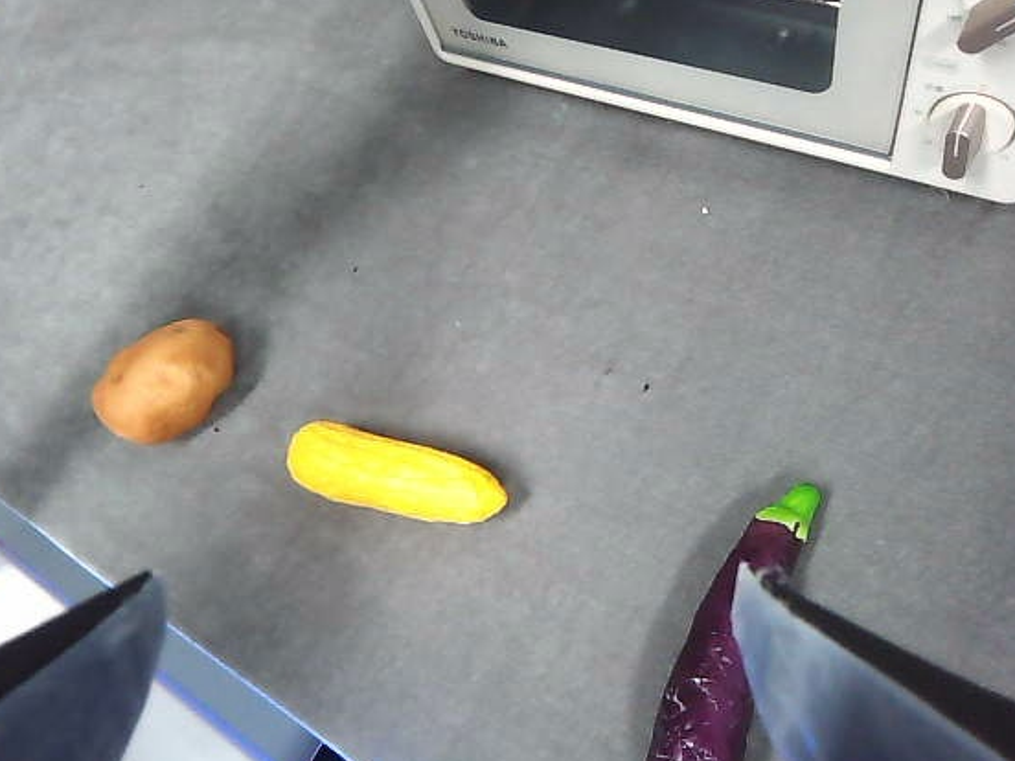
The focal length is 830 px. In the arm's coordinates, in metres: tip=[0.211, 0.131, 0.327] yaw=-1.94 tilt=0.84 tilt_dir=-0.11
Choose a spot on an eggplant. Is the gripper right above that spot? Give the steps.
Eggplant: pixel (707, 704)
Spot straight below the gripper: (636, 759)
Offset right in the picture ≈ 0.036 m
Offset up in the picture ≈ 0.020 m
Picture right, in the arm's axes = (cos(yaw), sin(yaw)) = (cos(-1.94), sin(-1.94)) = (-0.361, -0.933)
Picture up, in the arm's axes = (-sin(yaw), cos(yaw)) = (0.933, -0.361)
Move = offset right · picture right + offset up · picture up = 0.036 · (-0.361, -0.933) + 0.020 · (0.933, -0.361) = (0.006, -0.041) m
Target = tip + move = (0.211, 0.131) + (0.006, -0.041) = (0.217, 0.090) m
Length of the move = √(0.006² + (-0.041)²) = 0.041 m
Lined up (within 0.02 m)? 0.041 ≥ 0.02, so no
